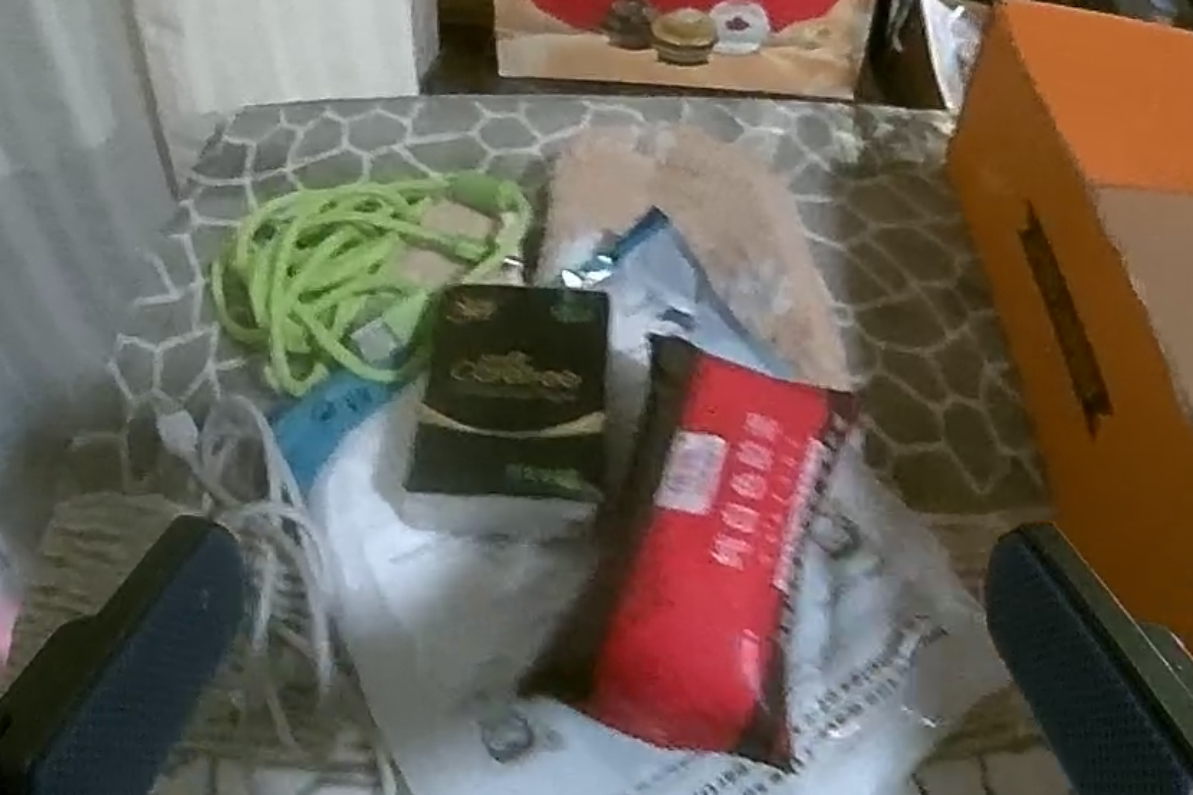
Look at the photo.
**Exceeds 40 mm in width: the small black box @ column 512, row 401? Answer in JSON.**
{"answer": true}

**From where this photo was taken, how far away is the small black box @ column 512, row 401, in mm? Answer in JSON.**
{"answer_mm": 244}

